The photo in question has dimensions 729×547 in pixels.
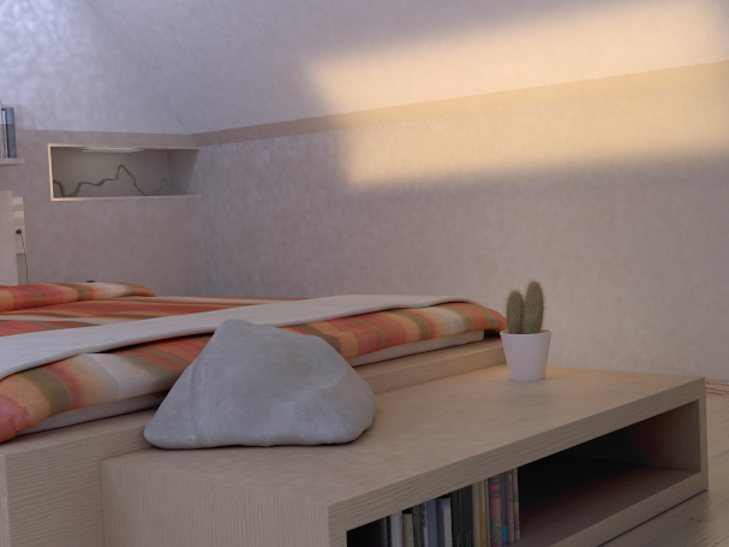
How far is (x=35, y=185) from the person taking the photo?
5474 mm

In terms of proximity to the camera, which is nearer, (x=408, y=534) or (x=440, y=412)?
(x=408, y=534)

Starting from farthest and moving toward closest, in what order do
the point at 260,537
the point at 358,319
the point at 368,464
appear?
the point at 358,319
the point at 368,464
the point at 260,537

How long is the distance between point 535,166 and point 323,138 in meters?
1.31

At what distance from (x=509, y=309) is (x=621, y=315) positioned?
5.67 feet

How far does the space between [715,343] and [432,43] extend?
1.77 meters

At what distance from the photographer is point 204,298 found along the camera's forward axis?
13.4 feet

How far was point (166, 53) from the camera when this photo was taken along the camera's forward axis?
5742 millimetres

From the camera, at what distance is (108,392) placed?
2301 mm

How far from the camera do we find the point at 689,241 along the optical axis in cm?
435

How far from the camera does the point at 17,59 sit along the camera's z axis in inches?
212

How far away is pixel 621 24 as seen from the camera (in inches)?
166

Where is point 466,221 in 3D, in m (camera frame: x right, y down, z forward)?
(0.48, -0.25, 5.07)

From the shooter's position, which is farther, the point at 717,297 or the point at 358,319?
the point at 717,297

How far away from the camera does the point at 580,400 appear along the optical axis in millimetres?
2615

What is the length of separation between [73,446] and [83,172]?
163 inches

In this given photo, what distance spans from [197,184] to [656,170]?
2913 mm

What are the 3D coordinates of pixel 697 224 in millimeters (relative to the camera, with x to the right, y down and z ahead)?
(1342, -199, 4327)

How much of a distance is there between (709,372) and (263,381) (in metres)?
2.59

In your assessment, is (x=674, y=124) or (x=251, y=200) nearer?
(x=674, y=124)

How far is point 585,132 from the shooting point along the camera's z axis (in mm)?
4626

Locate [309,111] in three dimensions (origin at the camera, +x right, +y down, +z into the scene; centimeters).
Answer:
(-29, -85, 555)

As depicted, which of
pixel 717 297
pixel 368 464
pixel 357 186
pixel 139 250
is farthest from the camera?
pixel 139 250
